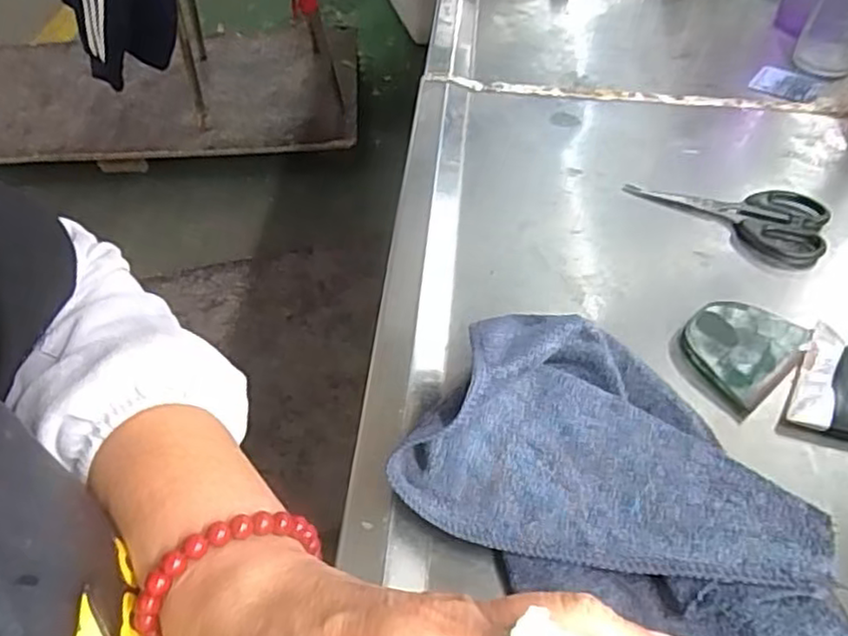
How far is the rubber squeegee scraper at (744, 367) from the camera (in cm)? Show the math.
Opposite edges: (810, 329), (733, 412)
Actual size across the line of sight ≈ 6.8 cm
Apparent size = √((810 − 733)² + (412 − 329)²) = 113 px
Focal length ≈ 700 px
Depth = focal length × actual size ÷ apparent size = 700 × 6.8 ÷ 113 = 42.1 cm
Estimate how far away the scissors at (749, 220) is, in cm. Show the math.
Opposite edges: (624, 191), (830, 215)
Actual size across the line of sight ≈ 15.2 cm
Apparent size = √((830 − 624)² + (215 − 191)²) = 207 px
Depth = focal length × actual size ÷ apparent size = 700 × 15.2 ÷ 207 = 51.4 cm
